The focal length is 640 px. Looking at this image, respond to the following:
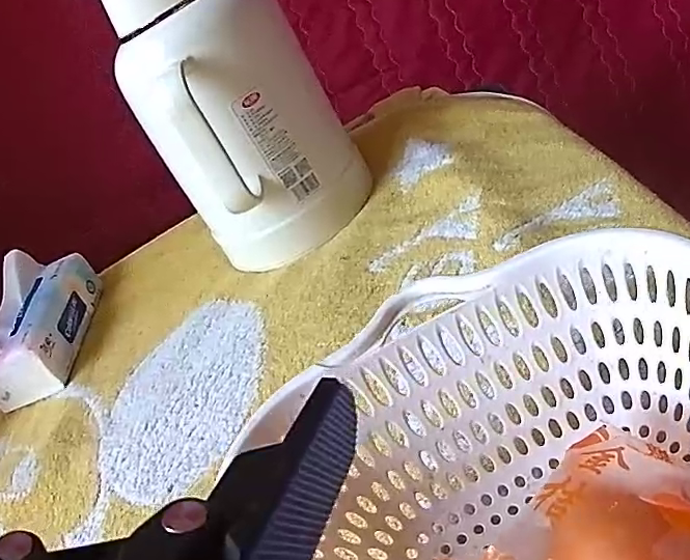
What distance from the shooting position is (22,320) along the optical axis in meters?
0.489

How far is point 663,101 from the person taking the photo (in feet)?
2.690

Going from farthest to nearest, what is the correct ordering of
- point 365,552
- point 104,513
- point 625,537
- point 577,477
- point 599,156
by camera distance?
point 599,156 > point 104,513 > point 365,552 > point 577,477 > point 625,537

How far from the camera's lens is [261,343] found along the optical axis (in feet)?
1.205

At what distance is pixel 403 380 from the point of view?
0.678ft

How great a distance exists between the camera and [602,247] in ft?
0.594

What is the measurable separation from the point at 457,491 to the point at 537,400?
0.044 m

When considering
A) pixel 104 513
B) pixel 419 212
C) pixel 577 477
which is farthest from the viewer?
pixel 419 212

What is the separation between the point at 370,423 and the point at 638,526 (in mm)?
98

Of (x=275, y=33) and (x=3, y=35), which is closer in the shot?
(x=275, y=33)

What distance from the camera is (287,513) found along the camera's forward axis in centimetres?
9.3

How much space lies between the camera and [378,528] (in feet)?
0.704

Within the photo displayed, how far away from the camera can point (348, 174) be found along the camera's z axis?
44.0 centimetres

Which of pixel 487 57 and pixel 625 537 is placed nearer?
pixel 625 537

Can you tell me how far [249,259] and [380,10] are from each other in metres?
0.547

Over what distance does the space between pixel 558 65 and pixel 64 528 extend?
2.677 feet

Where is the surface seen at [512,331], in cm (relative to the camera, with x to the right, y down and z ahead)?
(5.3, 1.7, 20.0)

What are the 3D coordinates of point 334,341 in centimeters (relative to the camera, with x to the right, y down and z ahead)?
(-0.6, 3.2, 33.7)

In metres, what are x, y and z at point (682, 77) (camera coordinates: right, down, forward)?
(0.482, -0.298, 0.803)

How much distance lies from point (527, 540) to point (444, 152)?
0.328 metres

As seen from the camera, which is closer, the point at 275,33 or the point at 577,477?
the point at 577,477

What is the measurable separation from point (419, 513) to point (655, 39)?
2.715ft

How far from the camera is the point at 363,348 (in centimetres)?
20.5
